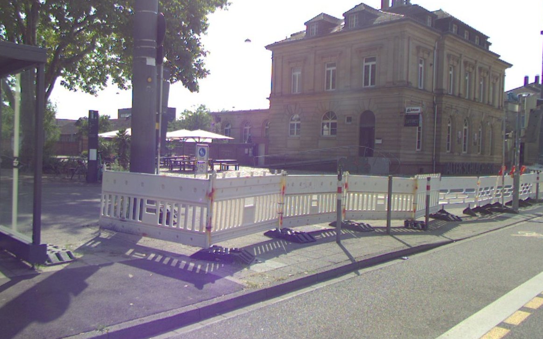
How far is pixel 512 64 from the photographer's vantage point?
48.9 metres

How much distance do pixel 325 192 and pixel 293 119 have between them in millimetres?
30848

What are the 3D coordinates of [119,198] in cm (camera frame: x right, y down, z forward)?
(-239, 45, 704)

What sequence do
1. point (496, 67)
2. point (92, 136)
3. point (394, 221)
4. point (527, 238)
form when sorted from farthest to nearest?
point (496, 67) → point (92, 136) → point (394, 221) → point (527, 238)

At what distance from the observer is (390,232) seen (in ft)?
30.8

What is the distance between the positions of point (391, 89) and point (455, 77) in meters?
7.37

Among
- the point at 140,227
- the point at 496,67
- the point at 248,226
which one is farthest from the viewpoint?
the point at 496,67

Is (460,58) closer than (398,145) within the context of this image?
No

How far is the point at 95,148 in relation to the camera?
56.2 feet

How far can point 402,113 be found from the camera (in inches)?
1312

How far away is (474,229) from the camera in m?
10.8

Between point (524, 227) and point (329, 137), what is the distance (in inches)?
1032

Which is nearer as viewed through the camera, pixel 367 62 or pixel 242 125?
pixel 367 62

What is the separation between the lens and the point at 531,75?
77231mm

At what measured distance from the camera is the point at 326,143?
123 ft

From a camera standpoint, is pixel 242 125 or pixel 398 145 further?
pixel 242 125

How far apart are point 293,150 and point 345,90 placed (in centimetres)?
654

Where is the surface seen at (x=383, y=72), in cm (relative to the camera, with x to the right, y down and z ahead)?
(778, -663, 3434)

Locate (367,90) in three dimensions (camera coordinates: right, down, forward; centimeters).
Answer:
(679, -556, 3500)

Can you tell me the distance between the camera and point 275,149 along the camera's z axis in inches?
1602

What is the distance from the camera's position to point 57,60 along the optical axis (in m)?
24.4

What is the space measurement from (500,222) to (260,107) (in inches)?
1499

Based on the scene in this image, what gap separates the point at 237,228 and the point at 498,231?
6486 millimetres
